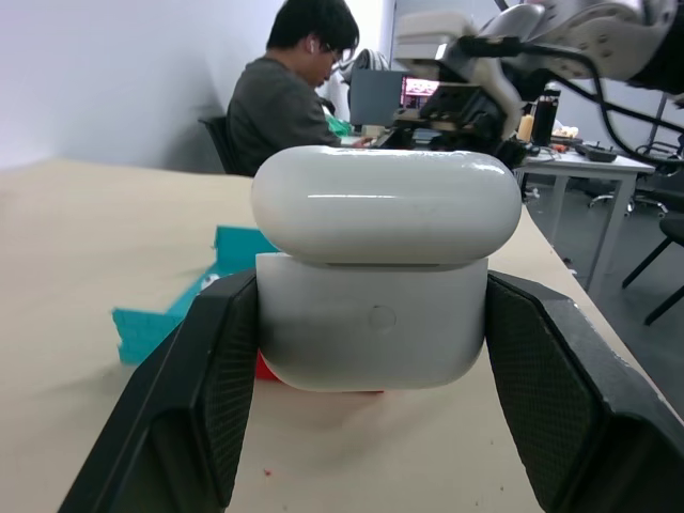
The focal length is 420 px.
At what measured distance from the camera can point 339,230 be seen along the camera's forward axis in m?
0.08

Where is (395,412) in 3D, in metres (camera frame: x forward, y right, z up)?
(0.239, 0.032, -0.088)

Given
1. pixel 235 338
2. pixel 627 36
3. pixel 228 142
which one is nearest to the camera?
pixel 235 338

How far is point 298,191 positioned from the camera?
0.08 metres

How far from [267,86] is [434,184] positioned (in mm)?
967

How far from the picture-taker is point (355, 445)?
0.705 ft

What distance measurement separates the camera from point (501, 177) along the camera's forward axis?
0.266ft

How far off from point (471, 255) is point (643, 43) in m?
0.30

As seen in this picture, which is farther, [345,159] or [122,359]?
[122,359]

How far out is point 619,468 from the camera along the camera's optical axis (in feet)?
0.20

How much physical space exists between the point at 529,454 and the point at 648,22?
329mm

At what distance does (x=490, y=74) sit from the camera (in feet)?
0.91

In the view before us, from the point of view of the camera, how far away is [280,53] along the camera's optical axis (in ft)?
3.40

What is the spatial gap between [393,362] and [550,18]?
302 mm

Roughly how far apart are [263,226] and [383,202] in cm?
2.3

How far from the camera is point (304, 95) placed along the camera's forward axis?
96.3cm

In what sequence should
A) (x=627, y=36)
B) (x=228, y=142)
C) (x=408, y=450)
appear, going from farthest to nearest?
(x=228, y=142), (x=627, y=36), (x=408, y=450)

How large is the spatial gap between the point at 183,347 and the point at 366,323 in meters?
0.04

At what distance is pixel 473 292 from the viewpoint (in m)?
0.09

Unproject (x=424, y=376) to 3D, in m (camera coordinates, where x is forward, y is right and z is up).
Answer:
(0.088, 0.018, -0.025)

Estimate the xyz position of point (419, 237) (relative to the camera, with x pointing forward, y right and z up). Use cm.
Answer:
(7.8, 1.5, 0.4)

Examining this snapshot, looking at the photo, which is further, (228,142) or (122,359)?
(228,142)

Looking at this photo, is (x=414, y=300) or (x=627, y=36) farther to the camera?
(x=627, y=36)
